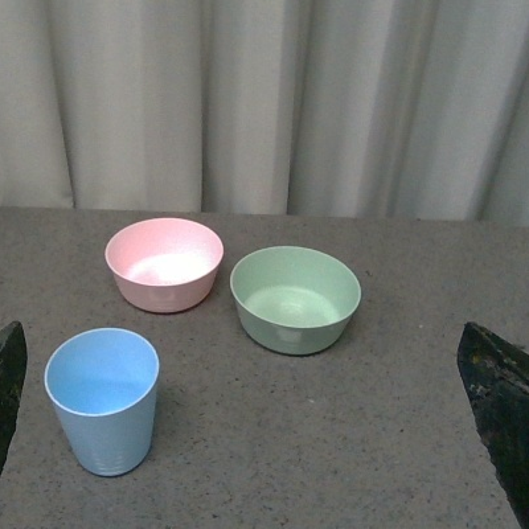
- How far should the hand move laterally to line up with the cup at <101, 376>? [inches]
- Left by 3.0 inches.
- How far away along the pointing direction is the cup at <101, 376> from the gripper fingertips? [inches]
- Approx. 8.3 inches.
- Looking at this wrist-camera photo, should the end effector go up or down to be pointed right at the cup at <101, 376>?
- Down.
